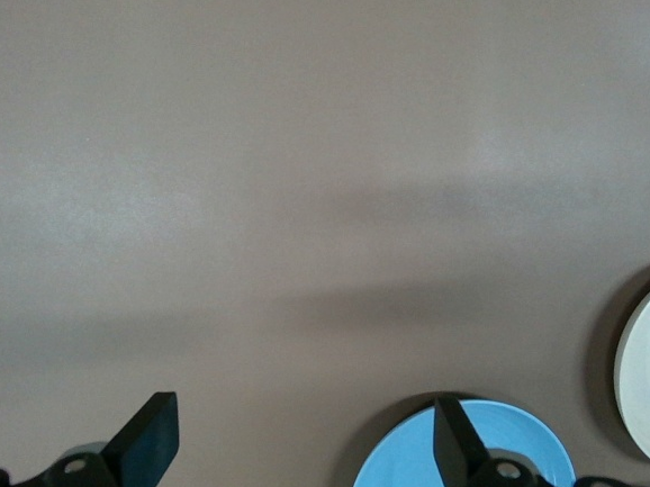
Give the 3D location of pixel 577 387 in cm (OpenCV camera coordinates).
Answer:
(22.4, 12.8, 37.6)

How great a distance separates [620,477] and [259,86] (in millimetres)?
466

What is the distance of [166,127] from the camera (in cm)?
32.9

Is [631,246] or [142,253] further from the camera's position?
[631,246]

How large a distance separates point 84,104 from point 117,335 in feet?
0.574

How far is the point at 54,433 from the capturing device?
339 mm

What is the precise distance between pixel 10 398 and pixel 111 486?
0.311 m

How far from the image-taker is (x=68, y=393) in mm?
337

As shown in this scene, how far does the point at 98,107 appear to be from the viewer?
324mm

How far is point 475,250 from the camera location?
14.10 inches

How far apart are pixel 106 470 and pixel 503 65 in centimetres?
37.1

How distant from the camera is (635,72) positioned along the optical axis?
35.9 cm

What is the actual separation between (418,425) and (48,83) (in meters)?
0.386

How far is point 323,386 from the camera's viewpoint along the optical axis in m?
0.355

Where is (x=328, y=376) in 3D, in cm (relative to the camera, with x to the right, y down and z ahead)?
(0.3, 10.9, 35.5)

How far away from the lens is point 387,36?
33.9 cm

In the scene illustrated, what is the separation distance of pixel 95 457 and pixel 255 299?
0.236m

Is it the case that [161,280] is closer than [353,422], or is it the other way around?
[161,280]

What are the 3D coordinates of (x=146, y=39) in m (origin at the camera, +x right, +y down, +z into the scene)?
(-0.131, -0.149, 0.323)

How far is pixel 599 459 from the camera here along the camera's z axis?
0.384 m
